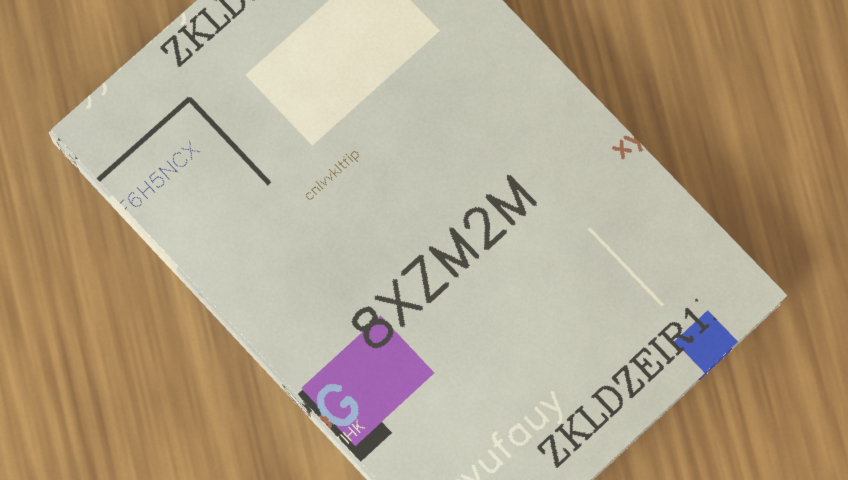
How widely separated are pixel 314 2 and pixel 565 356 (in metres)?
0.13

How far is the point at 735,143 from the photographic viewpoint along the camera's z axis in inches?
35.97

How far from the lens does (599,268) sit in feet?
2.92

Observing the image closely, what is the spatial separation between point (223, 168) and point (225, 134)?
0.39 inches

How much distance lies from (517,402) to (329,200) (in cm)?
7.9

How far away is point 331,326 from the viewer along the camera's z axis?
88.6cm

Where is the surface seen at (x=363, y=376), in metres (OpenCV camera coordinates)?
(-0.017, 0.039, 0.884)

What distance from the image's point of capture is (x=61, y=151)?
91.0 cm

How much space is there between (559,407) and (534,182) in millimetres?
65

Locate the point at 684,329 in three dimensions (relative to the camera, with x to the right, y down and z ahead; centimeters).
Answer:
(7.4, 2.5, 88.7)

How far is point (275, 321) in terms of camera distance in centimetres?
88.6

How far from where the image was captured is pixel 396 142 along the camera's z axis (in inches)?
35.30

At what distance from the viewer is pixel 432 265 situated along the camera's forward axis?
89.0 centimetres

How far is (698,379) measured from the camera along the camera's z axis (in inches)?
35.39

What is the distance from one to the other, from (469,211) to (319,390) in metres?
0.07

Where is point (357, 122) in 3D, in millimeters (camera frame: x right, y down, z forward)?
(-19, -34, 898)

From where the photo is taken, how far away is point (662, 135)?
91.4cm

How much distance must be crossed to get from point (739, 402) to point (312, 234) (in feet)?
0.43
